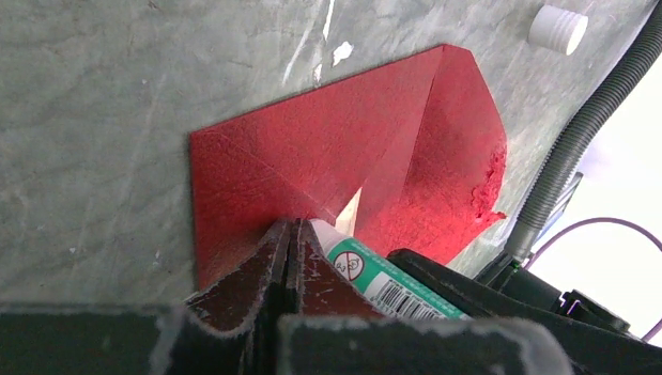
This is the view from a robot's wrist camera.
Input: Camera-to-point at 624,158 range?
Output: 26.7 inches
Input: does the point at 403,145 exceed 10 inches in distance from the camera
Output: no
Input: Where along the depth axis is the point at 464,32, counting from the camera?
Output: 7.1 inches
Input: Which is farther out, the point at 65,301 or the point at 419,209?
Output: the point at 419,209
Input: What's the camera's distance to the point at 212,261?
Output: 5.2 inches
Input: For this image, determine the depth of the point at 626,163.
Output: 26.7 inches
Input: Any idea how far the point at 419,209 is from the point at 65,301?
Output: 6.5 inches
Input: In three-dimensional space, how far apart are the point at 464,32 and the point at 624,158?
Output: 24.4 inches
